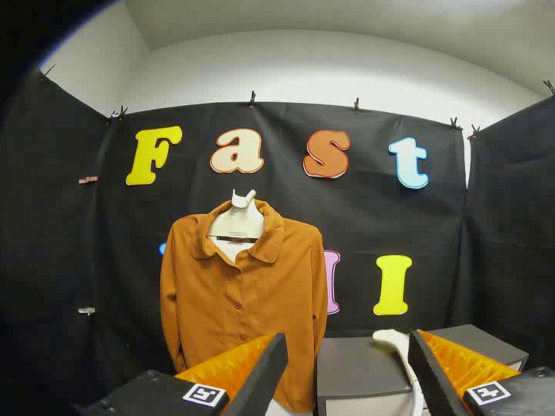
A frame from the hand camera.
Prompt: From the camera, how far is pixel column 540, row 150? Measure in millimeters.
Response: The depth is 516 mm.

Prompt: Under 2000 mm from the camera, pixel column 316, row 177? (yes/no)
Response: yes

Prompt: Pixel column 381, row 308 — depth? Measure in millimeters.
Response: It's roughly 939 mm from the lens.

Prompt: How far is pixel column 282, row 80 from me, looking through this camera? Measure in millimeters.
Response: 1185 mm from the camera.

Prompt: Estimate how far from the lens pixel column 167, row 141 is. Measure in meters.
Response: Close to 1.122 m.

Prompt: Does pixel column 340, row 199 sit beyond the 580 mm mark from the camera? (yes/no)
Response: yes

